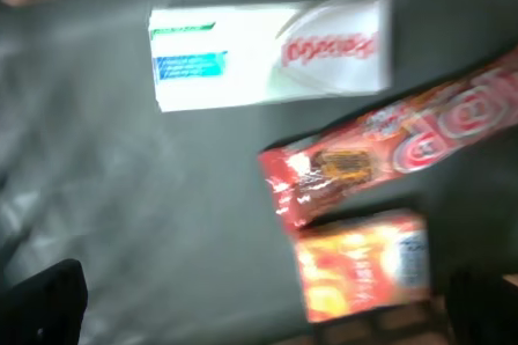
Q1. After a horizontal flip (left swapped with right), which half of the image would the long red wrapped bar @ <414, 129> be in, left or right?
A1. left

Q2. For the longest reach from an image edge to the long red wrapped bar @ <414, 129>, should the arm enter from the right or left edge?
A2. left

